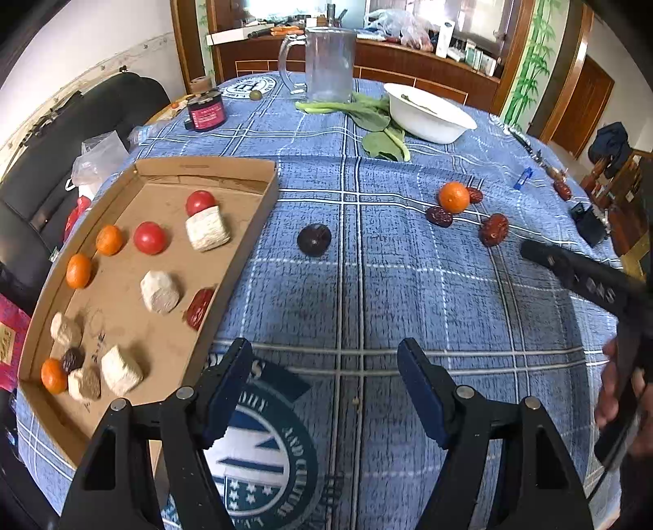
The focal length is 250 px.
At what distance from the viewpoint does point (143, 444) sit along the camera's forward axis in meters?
0.055

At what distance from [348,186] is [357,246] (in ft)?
0.254

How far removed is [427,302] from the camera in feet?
0.607

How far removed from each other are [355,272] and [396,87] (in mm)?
336

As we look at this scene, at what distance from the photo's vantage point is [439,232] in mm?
222

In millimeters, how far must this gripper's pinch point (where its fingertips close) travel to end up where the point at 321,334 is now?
40

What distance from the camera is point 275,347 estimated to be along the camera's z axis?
0.537 ft

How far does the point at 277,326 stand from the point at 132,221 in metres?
0.211

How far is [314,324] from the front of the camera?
0.570 feet

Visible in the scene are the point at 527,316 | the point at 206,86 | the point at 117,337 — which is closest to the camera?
the point at 117,337

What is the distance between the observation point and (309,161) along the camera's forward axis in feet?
0.830

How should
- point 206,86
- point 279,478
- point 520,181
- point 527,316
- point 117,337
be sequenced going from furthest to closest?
point 520,181 → point 206,86 → point 527,316 → point 117,337 → point 279,478

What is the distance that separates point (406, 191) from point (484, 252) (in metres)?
0.105

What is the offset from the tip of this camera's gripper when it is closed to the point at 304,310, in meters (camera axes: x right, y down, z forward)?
(-0.015, -0.009, 0.048)

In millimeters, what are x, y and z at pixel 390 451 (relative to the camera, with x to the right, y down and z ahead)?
(42, 114, 129)

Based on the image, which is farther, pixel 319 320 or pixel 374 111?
pixel 374 111

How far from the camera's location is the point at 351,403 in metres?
0.146

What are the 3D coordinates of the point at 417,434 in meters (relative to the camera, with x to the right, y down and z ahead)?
(0.061, 0.107, 0.134)

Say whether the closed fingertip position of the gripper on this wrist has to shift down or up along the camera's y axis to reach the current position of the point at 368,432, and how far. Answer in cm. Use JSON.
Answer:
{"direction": "down", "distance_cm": 6.7}

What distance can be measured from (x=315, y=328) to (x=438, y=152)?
29.6 centimetres

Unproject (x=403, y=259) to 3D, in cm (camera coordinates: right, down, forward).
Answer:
(6.6, -1.3, 20.4)

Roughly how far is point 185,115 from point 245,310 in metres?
0.403

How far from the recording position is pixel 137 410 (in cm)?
6.1

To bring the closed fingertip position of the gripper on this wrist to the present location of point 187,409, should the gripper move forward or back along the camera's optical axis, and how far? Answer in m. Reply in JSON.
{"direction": "back", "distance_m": 0.068}

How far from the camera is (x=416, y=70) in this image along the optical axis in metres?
0.613

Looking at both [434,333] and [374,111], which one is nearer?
[434,333]

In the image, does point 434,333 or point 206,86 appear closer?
point 434,333
